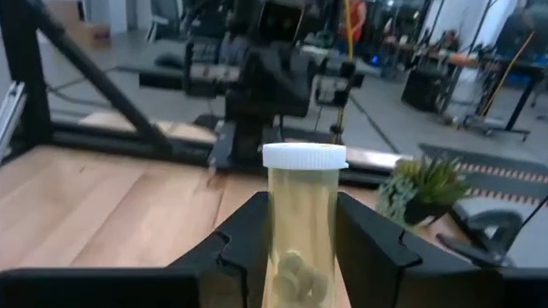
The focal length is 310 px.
Which is further into the scene, pixel (x=428, y=68) or pixel (x=62, y=240)? Answer in a sentence.
=> Given pixel (x=428, y=68) and pixel (x=62, y=240), the farther one from the lens is pixel (x=428, y=68).
what depth is pixel (x=284, y=57) at
Round it. Answer in a sentence.
=> The picture puts pixel (x=284, y=57) at a depth of 30cm.
In this picture, how far from the camera is pixel (x=484, y=135)? Round it. Answer in a sentence.
=> The depth of pixel (x=484, y=135) is 388cm.
How far does the camera sit from pixel (x=320, y=94)? Round it. Answer in a sentence.
=> Measured from the camera, pixel (x=320, y=94) is 35cm away.
